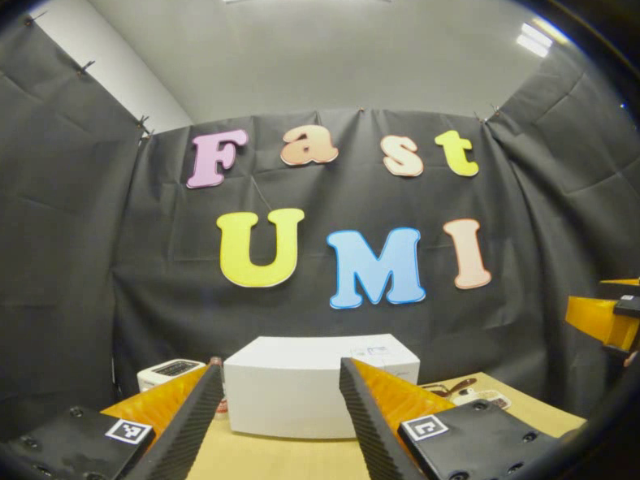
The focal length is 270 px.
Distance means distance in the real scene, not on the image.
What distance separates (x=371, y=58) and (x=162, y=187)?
224.2 centimetres

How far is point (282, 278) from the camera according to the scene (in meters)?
0.914

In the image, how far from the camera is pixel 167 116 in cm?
204.5

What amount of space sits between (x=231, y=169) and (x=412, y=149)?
867mm

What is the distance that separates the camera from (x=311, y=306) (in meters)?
0.894

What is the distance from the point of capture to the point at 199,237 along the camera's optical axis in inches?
38.09

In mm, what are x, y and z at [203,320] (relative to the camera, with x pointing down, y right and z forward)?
(344, -426, 855)

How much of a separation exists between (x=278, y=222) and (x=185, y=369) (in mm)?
686

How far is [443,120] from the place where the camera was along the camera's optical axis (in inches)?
48.65

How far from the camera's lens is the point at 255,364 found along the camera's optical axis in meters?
0.493

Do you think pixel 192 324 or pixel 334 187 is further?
pixel 334 187

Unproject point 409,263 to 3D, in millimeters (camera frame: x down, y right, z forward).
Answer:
(98, 343, 944)

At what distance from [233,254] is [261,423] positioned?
0.679 metres

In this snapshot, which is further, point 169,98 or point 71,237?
point 169,98

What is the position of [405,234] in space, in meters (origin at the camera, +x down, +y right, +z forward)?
(-0.026, 0.339, 0.985)

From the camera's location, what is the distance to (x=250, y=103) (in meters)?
2.431

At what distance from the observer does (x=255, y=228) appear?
0.987 metres

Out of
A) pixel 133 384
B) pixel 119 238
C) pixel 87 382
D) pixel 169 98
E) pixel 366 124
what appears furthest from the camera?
pixel 169 98

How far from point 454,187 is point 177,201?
127.9 cm

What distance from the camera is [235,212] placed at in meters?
1.014

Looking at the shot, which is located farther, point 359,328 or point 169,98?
point 169,98

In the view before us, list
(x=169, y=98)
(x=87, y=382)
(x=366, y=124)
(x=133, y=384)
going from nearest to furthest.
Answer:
1. (x=87, y=382)
2. (x=133, y=384)
3. (x=366, y=124)
4. (x=169, y=98)

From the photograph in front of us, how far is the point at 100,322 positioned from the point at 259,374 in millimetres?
791
